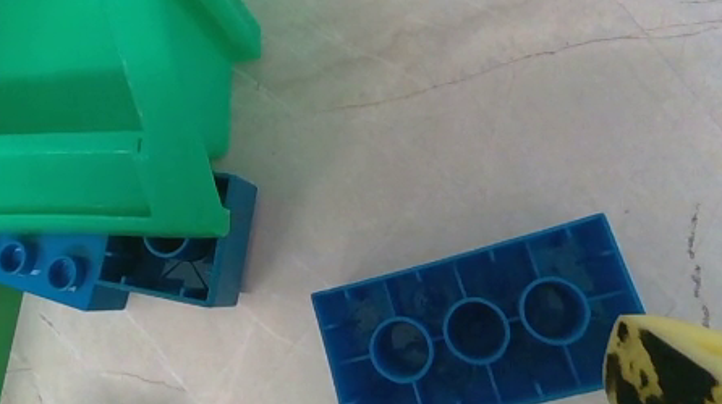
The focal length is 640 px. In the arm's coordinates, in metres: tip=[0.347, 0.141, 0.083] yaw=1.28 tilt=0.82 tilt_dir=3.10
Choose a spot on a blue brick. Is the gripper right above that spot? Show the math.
Blue brick: pixel (481, 328)
Spot straight below the gripper: (348, 343)
Gap right in the image ≈ 0.029 m
Gap up in the image ≈ 0.002 m
Image right, in the arm's axes = (cos(yaw), sin(yaw)) = (cos(1.28), sin(1.28)) = (0.287, 0.958)
Image up, in the arm's axes = (-sin(yaw), cos(yaw)) = (-0.958, 0.287)
Move = gap right · image right + gap up · image up = 0.029 · (0.287, 0.958) + 0.002 · (-0.958, 0.287) = (0.006, 0.028) m
Target = tip + move = (0.347, 0.141) + (0.006, 0.028) = (0.353, 0.169) m
Length of the move = √(0.006² + 0.028²) = 0.029 m
Lined up (within 0.02 m)? 0.029 ≥ 0.02, so no
